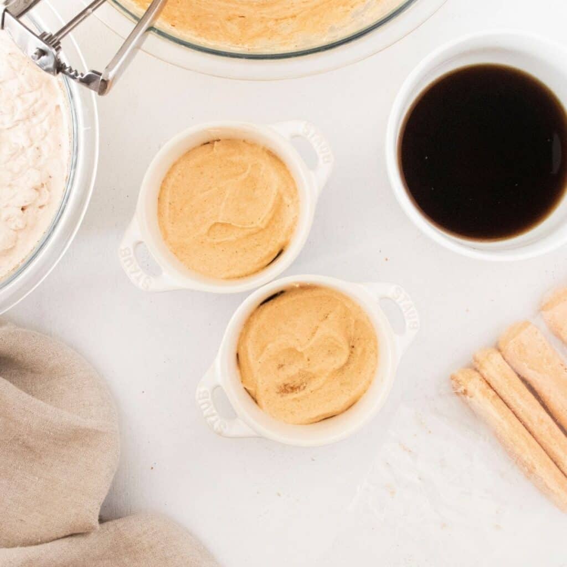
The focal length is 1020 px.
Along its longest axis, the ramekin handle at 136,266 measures 3.7 centimeters.
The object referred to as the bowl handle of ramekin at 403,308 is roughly 3.7 centimeters long.
